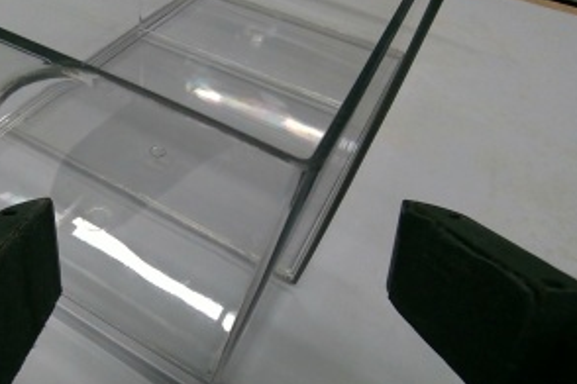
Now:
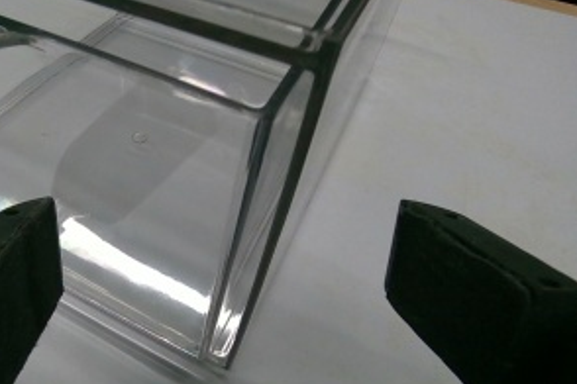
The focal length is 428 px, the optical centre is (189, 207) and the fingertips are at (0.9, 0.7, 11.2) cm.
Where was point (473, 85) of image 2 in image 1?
[503, 75]
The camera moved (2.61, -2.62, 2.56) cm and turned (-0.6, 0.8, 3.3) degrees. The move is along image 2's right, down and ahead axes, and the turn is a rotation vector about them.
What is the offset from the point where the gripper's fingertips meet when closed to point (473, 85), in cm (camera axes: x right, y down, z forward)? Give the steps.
In image 1: (503, 75)
Lens distortion: small
Corrected for the turn = (503, 75) rotated by (0.6, -0.8, -3.3) degrees = (487, 54)
Disparity in y = 54 − 85 = -31 px
Pixels from centre = 54 − 207 = -153 px
Depth = (focal length × move down − pixels from centre × move ahead) ÷ disparity = (428 × (-2.62) − (-153) × 2.56) ÷ (-31) = (-1121.36 − (-391.68)) ÷ (-31) = -729.68 ÷ (-31) = 23.5 cm
Right of the camera ≈ 15.8 cm
Down from the camera ≈ -6.8 cm
From the fingertips = (right, down, depth) − fingertips = (15.8, -6.8, 23.5) − (0.9, 0.7, 11.2) = (14.9, -7.5, 12.3) cm
Would closing now pinch that exact spot? no
